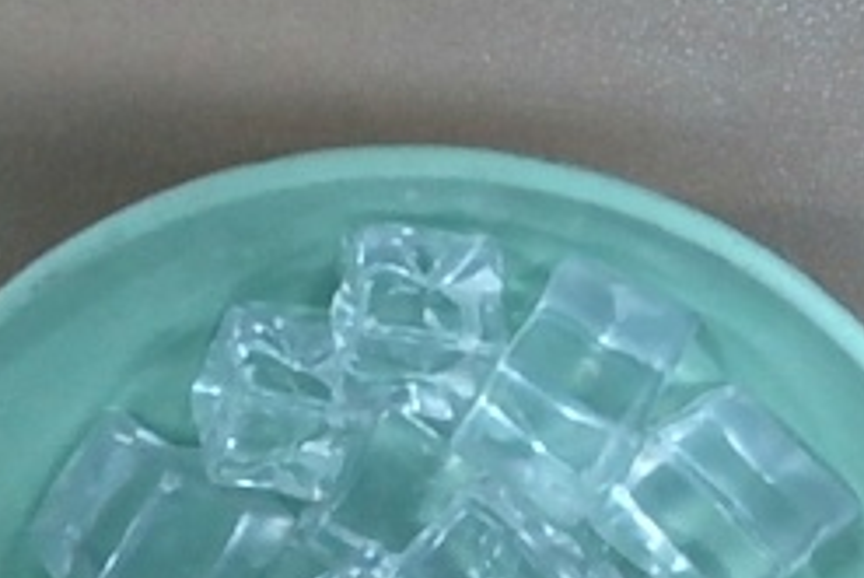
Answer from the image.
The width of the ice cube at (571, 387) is 18 mm.
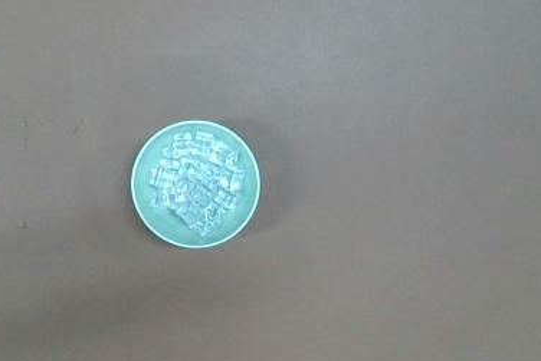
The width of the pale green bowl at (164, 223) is 135 mm.
